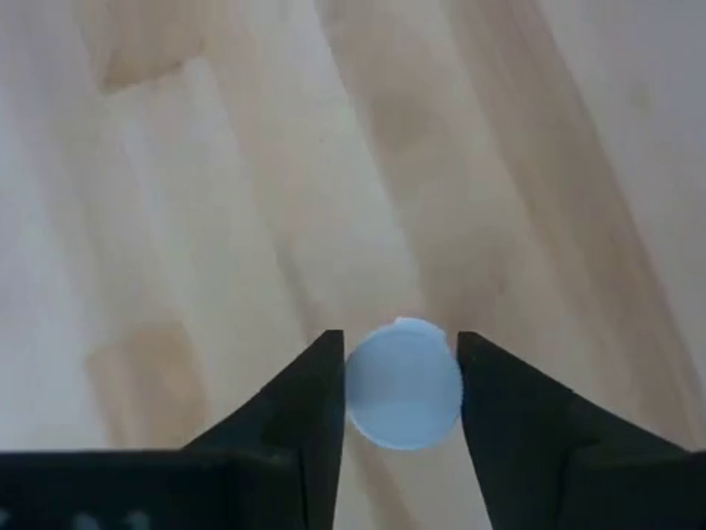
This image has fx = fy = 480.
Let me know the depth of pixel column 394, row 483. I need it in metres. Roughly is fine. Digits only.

0.17

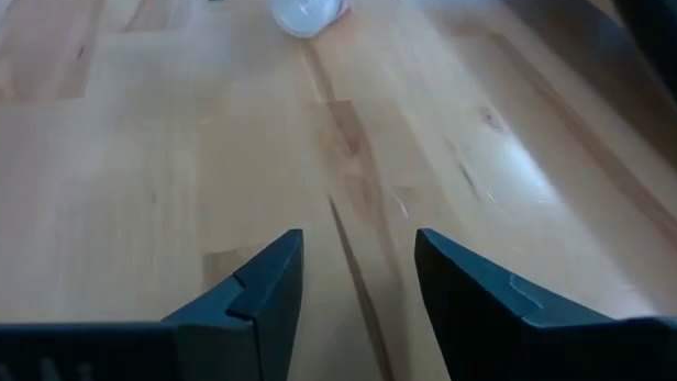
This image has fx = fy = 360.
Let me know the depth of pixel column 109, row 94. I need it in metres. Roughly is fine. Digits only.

0.15

